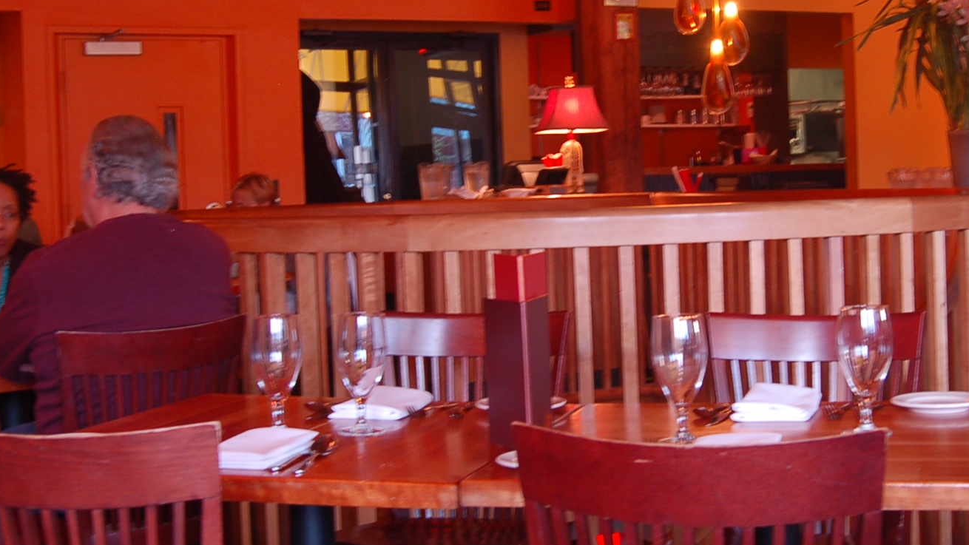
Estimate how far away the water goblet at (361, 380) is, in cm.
245.7
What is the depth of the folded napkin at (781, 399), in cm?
237.5
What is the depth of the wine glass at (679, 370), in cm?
213.5
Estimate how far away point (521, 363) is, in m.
2.29
